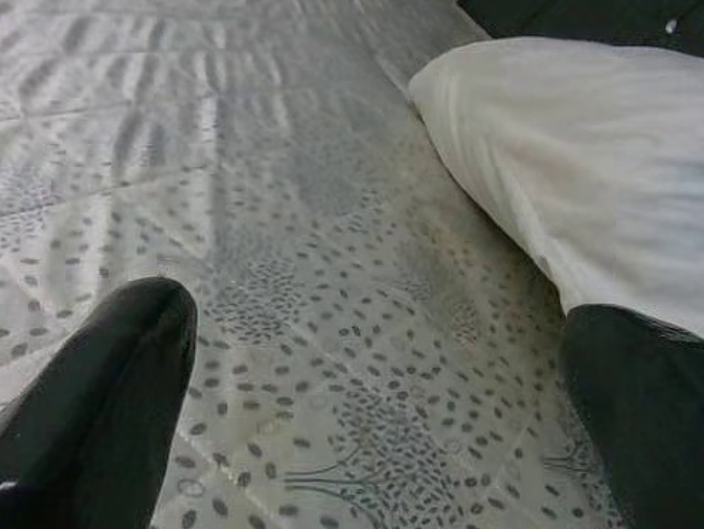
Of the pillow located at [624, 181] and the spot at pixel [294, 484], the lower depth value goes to the spot at pixel [294, 484].
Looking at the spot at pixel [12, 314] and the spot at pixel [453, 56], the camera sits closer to the spot at pixel [12, 314].
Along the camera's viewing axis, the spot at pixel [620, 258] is 36.4 cm out.
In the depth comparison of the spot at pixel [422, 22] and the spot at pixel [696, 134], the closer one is the spot at pixel [696, 134].
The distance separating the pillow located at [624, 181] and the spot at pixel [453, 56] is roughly 37.2 cm.
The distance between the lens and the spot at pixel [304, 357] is 32.8 cm.
